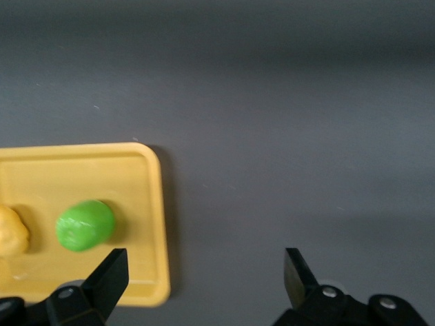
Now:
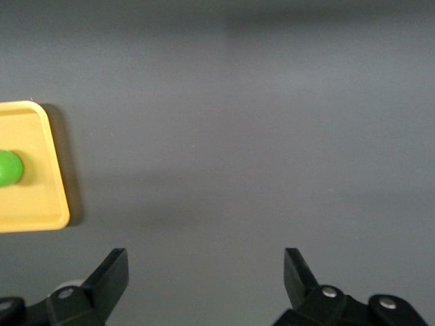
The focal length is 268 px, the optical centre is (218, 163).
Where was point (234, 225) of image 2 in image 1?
hidden
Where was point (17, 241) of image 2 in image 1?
hidden
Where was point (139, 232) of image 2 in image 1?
[253, 314]
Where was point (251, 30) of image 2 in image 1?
out of view
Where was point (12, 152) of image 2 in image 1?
[103, 203]
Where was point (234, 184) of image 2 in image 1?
[391, 260]
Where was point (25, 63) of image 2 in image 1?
[135, 96]
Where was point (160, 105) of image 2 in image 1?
[302, 153]
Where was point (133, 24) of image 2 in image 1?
[277, 53]
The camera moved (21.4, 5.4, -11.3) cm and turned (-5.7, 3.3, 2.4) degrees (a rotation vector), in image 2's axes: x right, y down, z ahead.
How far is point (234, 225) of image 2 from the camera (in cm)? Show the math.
Same point in image 1: hidden, so can't triangulate
Estimated depth ~ 57.0 cm
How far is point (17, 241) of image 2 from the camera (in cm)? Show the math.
Same point in image 1: hidden, so can't triangulate
Estimated depth ~ 60.7 cm
